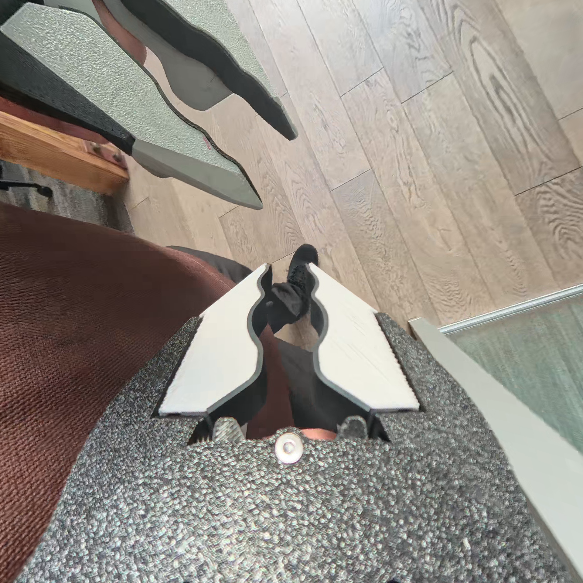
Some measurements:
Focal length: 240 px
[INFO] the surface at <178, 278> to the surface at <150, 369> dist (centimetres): 15.1
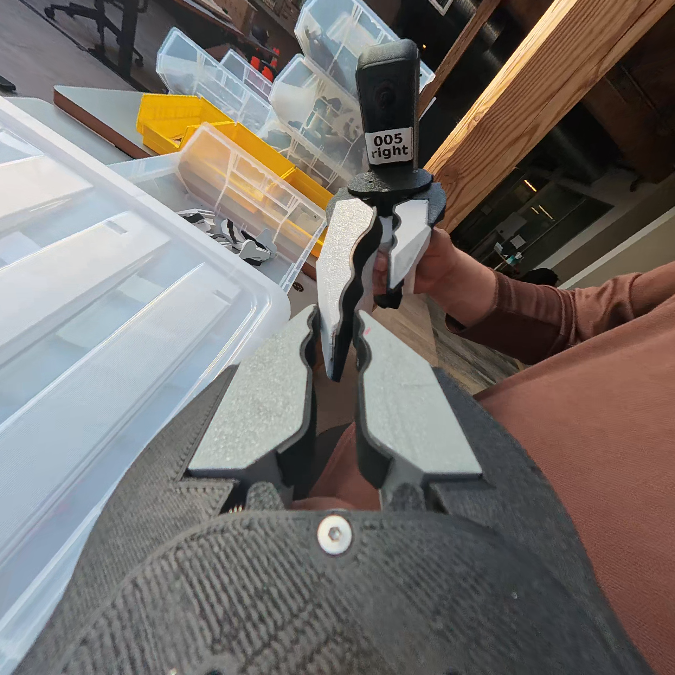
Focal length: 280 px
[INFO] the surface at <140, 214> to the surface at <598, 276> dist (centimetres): 511.9
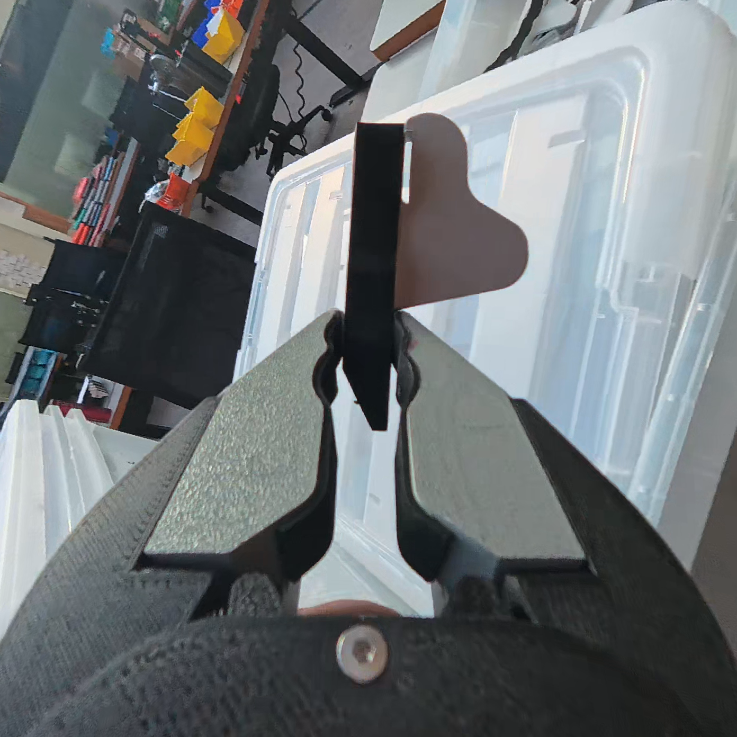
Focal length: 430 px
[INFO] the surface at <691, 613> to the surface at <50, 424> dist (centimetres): 61.6
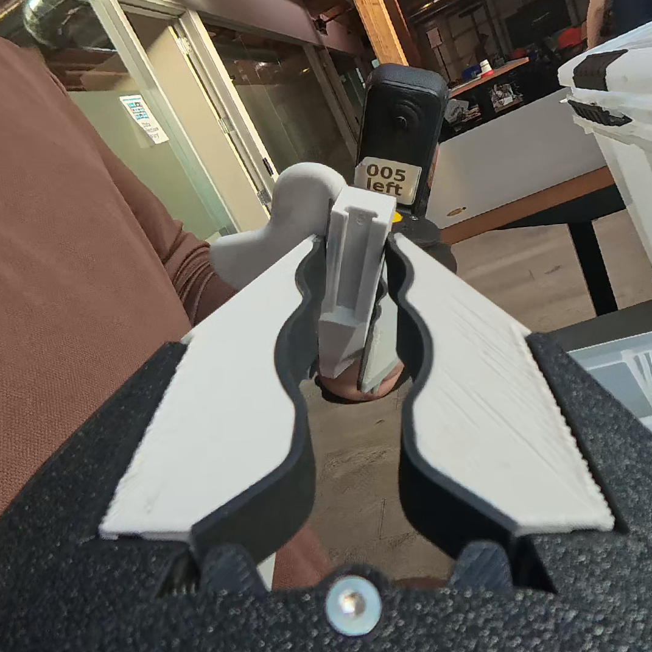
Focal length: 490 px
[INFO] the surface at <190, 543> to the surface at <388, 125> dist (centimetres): 24.5
